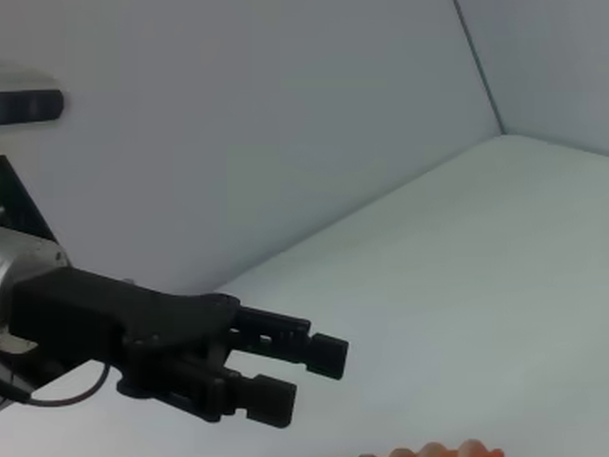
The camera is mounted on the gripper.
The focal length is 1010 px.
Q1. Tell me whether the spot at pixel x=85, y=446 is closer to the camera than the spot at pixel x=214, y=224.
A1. yep

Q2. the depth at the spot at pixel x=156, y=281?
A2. approximately 954 mm

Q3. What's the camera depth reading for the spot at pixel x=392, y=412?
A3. approximately 648 mm

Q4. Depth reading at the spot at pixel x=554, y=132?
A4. approximately 924 mm

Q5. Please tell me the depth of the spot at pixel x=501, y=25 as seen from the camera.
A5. approximately 912 mm

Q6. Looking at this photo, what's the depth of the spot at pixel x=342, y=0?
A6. approximately 943 mm

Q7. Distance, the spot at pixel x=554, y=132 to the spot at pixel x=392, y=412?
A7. approximately 388 mm

